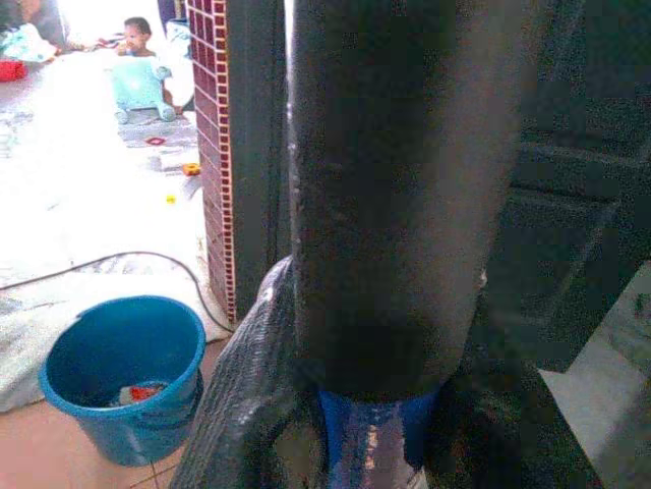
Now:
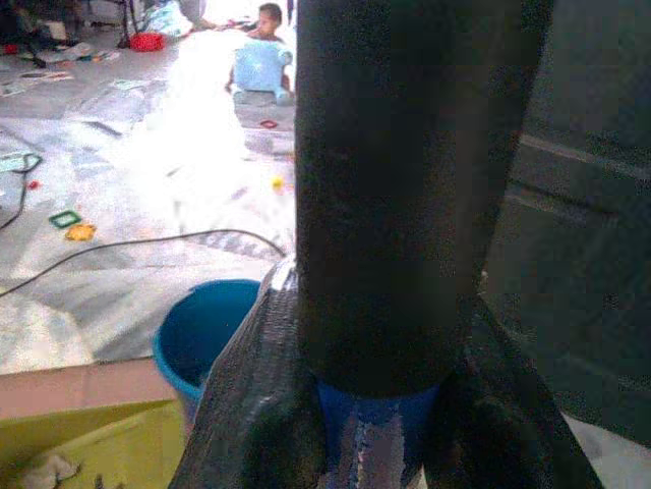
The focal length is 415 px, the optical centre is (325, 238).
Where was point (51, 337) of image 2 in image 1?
out of view
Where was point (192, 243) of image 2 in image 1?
[85, 274]
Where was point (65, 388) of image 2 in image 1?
out of view
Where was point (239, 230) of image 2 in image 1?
[137, 251]
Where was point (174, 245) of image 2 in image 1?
[65, 278]
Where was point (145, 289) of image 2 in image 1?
[38, 330]
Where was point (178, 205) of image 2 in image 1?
[65, 237]
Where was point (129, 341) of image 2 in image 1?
[25, 387]
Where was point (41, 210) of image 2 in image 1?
out of view
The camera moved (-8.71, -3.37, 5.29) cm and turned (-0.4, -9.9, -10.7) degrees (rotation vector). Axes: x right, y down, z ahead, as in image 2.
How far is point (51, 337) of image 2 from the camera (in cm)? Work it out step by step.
In image 1: out of view, so can't triangulate
Depth by eye ≈ 95.4 cm
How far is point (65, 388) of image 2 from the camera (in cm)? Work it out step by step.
In image 1: out of view, so can't triangulate
Depth by eye ≈ 86.7 cm
